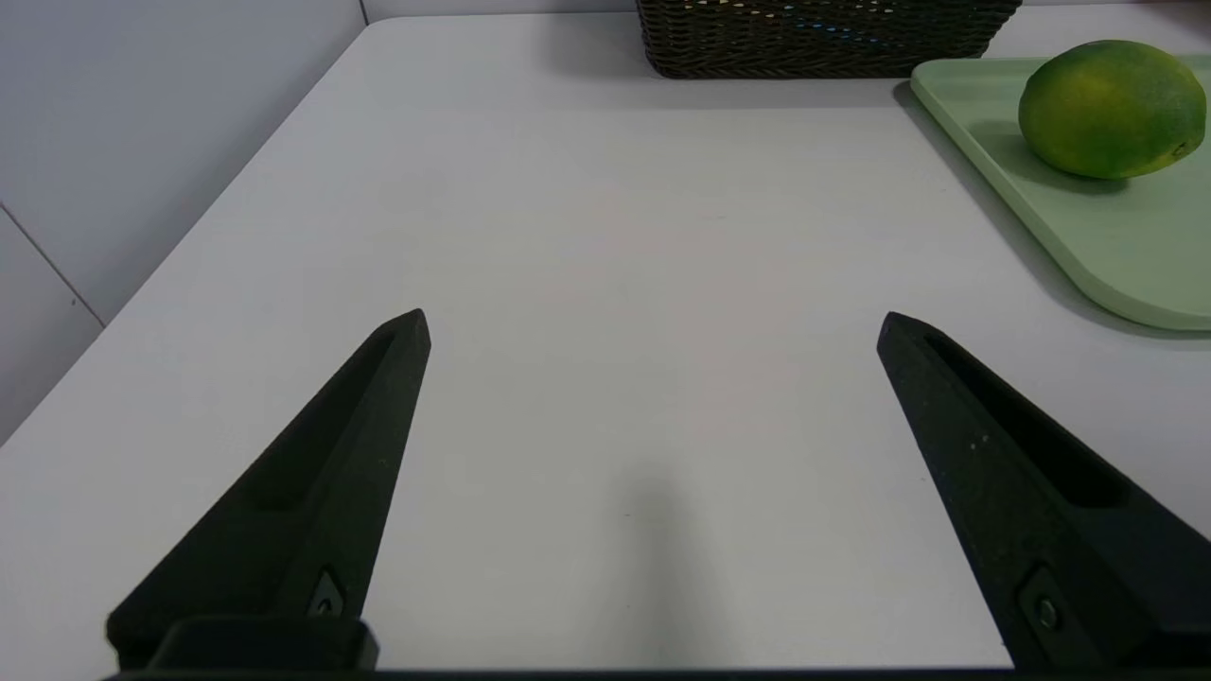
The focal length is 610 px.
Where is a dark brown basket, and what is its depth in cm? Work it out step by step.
Position in the image: (712, 39)
Edges: (644, 39), (990, 39)
Size in pixels = 990 − 644 = 346 px
Actual size ≈ 23.6 cm
Depth = focal length × actual size / size in pixels = 610 × 23.6 / 346 = 41.6 cm
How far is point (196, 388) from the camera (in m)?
0.240
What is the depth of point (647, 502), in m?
0.199
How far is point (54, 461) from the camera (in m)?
0.217
